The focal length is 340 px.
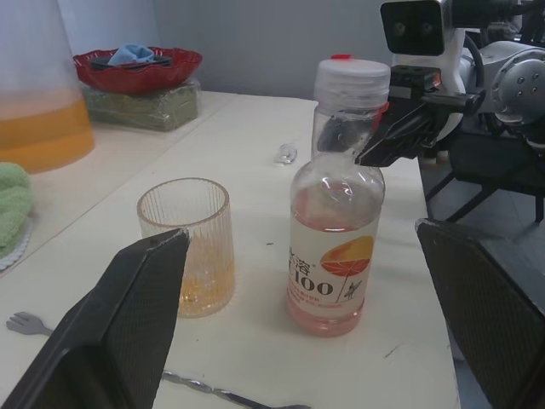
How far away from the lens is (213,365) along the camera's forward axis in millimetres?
244

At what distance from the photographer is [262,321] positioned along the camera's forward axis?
277mm

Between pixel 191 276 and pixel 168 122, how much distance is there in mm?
427

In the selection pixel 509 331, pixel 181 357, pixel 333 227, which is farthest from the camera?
pixel 181 357

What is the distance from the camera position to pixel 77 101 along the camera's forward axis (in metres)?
0.494

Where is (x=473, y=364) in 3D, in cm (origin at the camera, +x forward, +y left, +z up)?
(7.5, -4.6, -3.7)

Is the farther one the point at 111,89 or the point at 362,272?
the point at 111,89

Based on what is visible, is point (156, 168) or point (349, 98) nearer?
point (349, 98)

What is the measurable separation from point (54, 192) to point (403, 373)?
0.466 m

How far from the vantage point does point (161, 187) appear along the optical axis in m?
0.272

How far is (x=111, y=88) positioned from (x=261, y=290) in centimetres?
47.5

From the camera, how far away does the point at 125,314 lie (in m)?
0.062

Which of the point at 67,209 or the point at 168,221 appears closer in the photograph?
the point at 168,221

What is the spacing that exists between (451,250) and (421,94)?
0.581 feet

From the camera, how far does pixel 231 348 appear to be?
0.843ft

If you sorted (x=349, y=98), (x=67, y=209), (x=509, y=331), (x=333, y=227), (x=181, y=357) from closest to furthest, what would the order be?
(x=509, y=331), (x=349, y=98), (x=333, y=227), (x=181, y=357), (x=67, y=209)

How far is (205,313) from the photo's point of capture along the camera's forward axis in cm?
27.9

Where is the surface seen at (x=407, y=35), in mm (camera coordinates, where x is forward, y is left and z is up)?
(225, -92, 114)

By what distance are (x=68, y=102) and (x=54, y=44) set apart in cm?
7.6

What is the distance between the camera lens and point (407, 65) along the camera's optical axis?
9.47 inches

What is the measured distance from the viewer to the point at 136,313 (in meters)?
0.066

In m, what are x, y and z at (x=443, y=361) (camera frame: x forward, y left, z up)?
(0.242, -0.126, -0.117)

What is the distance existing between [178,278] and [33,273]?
317 millimetres
